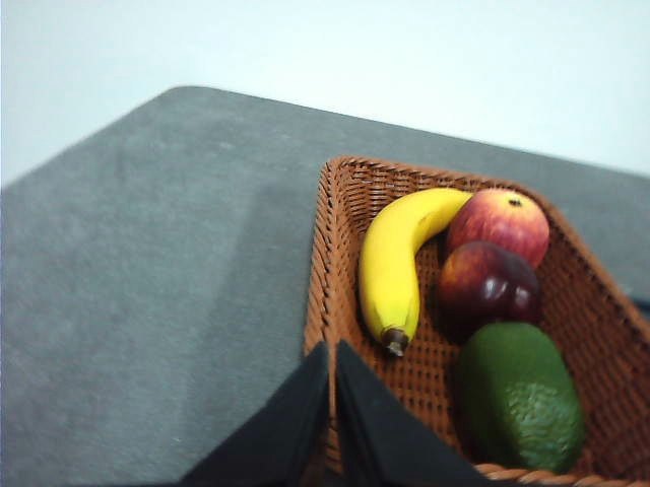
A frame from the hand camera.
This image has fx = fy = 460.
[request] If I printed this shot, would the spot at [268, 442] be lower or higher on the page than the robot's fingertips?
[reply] In the shot, the spot at [268, 442] appears lower than the robot's fingertips.
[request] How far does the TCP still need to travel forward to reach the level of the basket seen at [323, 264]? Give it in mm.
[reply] It's 130 mm.
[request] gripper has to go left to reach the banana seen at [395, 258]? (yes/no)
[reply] no
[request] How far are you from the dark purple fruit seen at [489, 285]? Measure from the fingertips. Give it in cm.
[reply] That's about 17.5 cm.
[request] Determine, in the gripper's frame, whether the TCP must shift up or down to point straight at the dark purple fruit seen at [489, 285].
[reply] Go down.
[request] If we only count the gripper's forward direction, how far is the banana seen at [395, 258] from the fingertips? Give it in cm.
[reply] 16.6 cm ahead.
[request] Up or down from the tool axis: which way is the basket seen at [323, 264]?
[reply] In the gripper's own frame, the vertical direction toward the basket seen at [323, 264] is down.
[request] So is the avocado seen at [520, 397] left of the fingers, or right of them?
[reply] The avocado seen at [520, 397]? right.
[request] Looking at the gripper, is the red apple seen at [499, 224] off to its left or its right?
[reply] I'd say right.
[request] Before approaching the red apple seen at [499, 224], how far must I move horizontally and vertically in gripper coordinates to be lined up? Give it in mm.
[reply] Shift 113 mm to the right and 28 mm down.
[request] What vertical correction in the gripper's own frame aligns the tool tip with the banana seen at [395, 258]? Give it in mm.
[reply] The gripper's vertical error to the banana seen at [395, 258], expressed in its own frame, is 40 mm down.
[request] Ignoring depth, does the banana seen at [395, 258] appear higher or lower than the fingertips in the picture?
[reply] In the picture, the banana seen at [395, 258] appears higher than the fingertips.
